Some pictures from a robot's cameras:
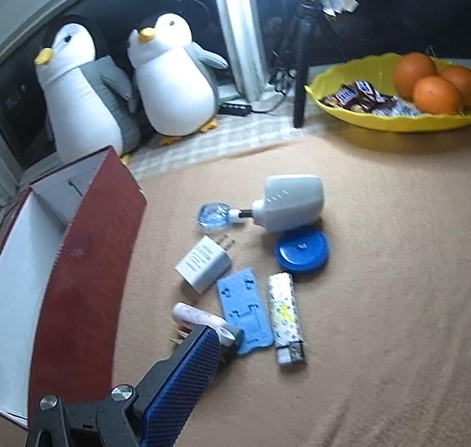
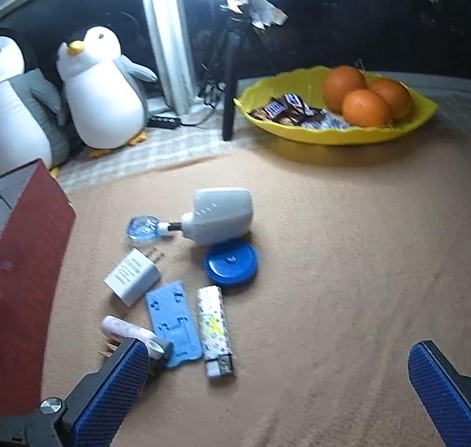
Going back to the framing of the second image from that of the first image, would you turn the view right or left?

Right.

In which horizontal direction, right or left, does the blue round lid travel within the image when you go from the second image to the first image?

Right.

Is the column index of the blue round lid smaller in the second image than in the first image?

Yes.

